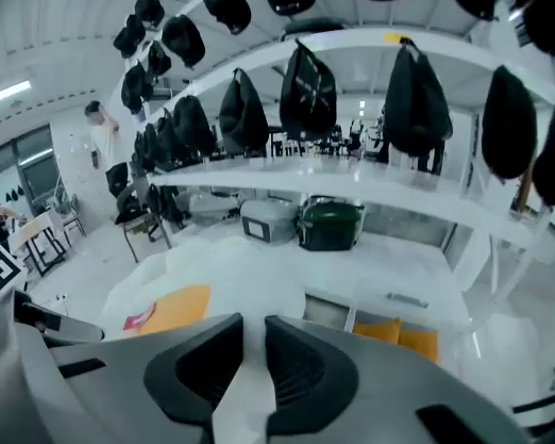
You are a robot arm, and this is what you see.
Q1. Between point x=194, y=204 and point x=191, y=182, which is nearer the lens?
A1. point x=191, y=182

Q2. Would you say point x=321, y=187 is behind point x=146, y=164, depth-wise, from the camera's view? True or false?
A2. False

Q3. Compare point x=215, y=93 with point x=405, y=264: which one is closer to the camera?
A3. point x=215, y=93

